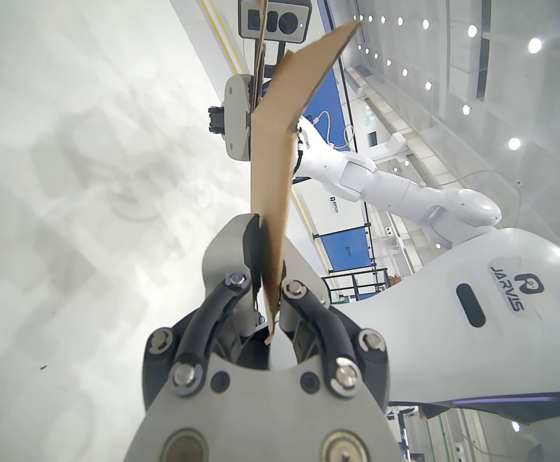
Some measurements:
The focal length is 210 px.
[request] Can you tell how far the spot at pixel x=483, y=103 is from the camera? Answer in a sentence.
[reply] The depth is 10.7 feet.
[request] Which one is farther, camera-wise: the spot at pixel x=211, y=216 or the spot at pixel x=306, y=293? Answer in a sentence.
[reply] My answer is the spot at pixel x=211, y=216.
[request] What is the distance between the camera and the spot at pixel x=443, y=98? Answer in a sentence.
[reply] The spot at pixel x=443, y=98 sits about 13.3 feet away.
[request] Compute the depth of the spot at pixel x=87, y=145 in camera coordinates. Answer in a sentence.
[reply] The camera is 0.7 feet from the spot at pixel x=87, y=145.
[request] How long would a straight line from the spot at pixel x=439, y=103 to the spot at pixel x=483, y=103 be? Tell me briefly.
[reply] approx 3.6 feet
